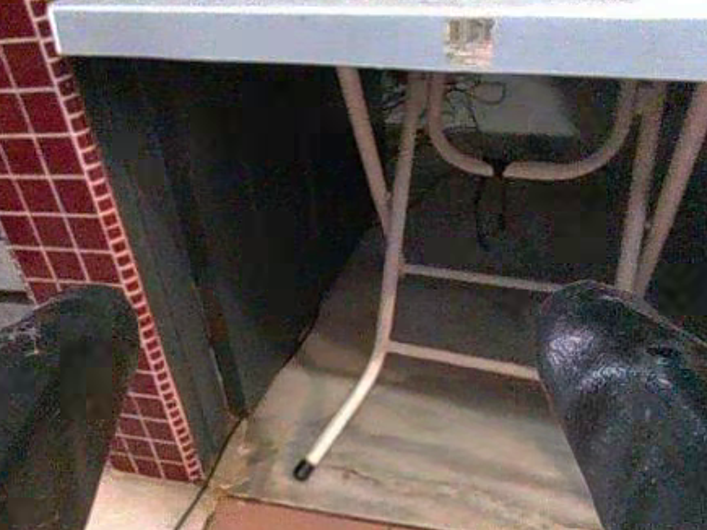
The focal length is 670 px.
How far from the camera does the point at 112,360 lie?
0.087 meters

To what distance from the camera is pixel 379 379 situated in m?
1.154

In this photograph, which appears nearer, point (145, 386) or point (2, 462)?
point (2, 462)

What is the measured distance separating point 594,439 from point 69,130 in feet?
2.173

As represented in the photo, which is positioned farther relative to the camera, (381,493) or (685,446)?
(381,493)

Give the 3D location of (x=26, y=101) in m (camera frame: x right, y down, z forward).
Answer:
(-0.322, -0.161, 0.640)

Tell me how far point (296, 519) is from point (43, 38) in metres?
0.705

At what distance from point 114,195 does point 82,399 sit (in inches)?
27.07

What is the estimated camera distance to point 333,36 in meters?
0.499

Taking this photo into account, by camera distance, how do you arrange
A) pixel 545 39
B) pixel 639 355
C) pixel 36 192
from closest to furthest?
pixel 639 355, pixel 545 39, pixel 36 192

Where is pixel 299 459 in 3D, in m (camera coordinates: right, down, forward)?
(-0.085, 0.303, 1.031)

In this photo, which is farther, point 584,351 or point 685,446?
point 584,351

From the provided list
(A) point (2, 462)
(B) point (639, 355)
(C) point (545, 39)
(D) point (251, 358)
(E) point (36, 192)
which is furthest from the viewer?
(D) point (251, 358)

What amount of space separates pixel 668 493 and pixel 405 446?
3.286 feet

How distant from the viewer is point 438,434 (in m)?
1.053

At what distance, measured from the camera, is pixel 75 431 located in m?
0.073

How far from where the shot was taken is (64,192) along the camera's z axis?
2.295 ft

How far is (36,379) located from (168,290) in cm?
80.8

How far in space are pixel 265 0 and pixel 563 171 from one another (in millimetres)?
543

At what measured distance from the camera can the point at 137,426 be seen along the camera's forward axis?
0.946 metres

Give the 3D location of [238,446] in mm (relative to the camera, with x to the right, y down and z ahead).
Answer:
(-187, 291, 1054)

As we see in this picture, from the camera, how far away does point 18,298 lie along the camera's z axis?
41.57 inches

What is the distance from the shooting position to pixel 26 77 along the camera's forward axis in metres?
0.622
